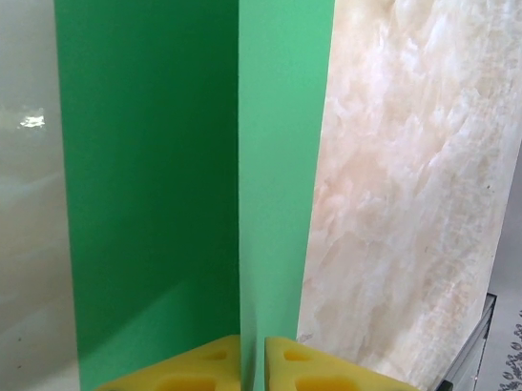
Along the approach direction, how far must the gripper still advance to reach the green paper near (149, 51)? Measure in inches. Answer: 1.1
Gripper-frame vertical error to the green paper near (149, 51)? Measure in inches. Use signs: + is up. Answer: 2.7
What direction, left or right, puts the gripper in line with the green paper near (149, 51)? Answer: left
